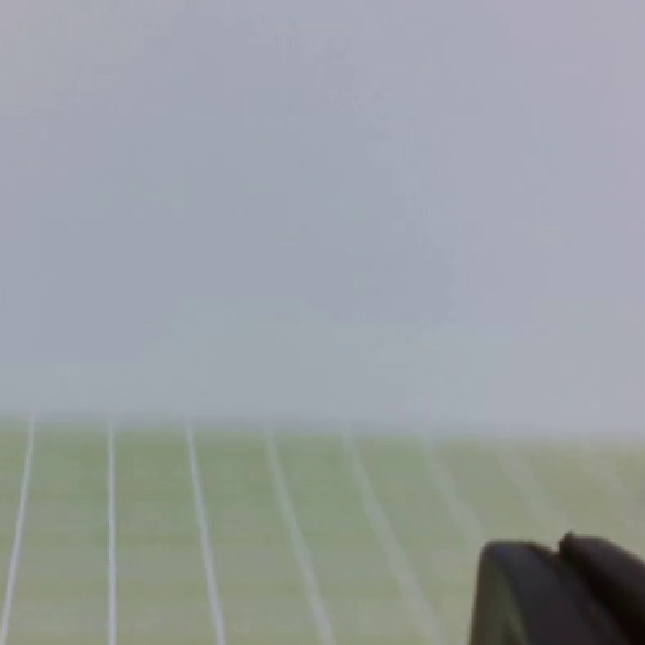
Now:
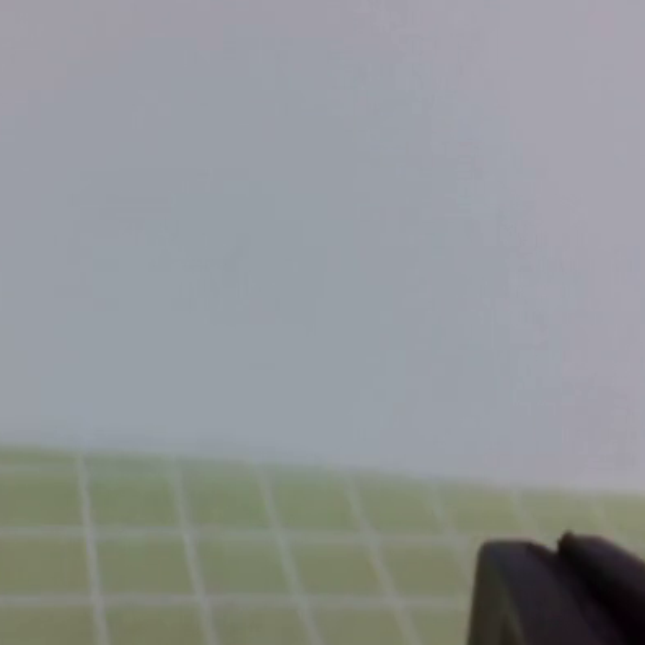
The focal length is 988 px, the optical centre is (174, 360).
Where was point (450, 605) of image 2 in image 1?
[624, 478]
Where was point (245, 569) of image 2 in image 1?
[430, 458]
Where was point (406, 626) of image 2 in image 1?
[583, 490]
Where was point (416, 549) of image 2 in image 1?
[588, 447]
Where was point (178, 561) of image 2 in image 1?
[371, 453]
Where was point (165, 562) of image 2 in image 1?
[359, 454]
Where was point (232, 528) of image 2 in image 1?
[415, 436]
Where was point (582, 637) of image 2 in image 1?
on the gripper
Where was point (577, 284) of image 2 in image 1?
out of view
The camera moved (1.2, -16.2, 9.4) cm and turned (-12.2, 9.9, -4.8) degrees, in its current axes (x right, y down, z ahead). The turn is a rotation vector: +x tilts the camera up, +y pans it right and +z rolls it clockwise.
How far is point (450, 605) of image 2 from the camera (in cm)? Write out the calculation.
Match in image 1: (624, 478)
Lens distortion: small
Corrected for the turn = (624, 478) rotated by (12.2, -9.9, 4.8) degrees = (427, 294)
Shift in y = 294 - 605 = -311 px
Pixels from centre = 294 - 360 = -66 px
Depth = (focal length * move down - pixels from centre * move ahead) / shift = (988 * (-16.2) - (-66) * 9.4) / (-311) = (-16005.6 - (-620.4)) / (-311) = -15385.2 / (-311) = 49.5 cm
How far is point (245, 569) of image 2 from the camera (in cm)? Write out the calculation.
Match in image 1: (430, 458)
Lens distortion: small
Corrected for the turn = (430, 458) rotated by (12.2, -9.9, 4.8) degrees = (253, 260)
Shift in y = 260 - 569 = -309 px
Pixels from centre = 260 - 360 = -100 px
Depth = (focal length * move down - pixels from centre * move ahead) / shift = (988 * (-16.2) - (-100) * 9.4) / (-309) = (-16005.6 - (-940)) / (-309) = -15065.6 / (-309) = 48.8 cm
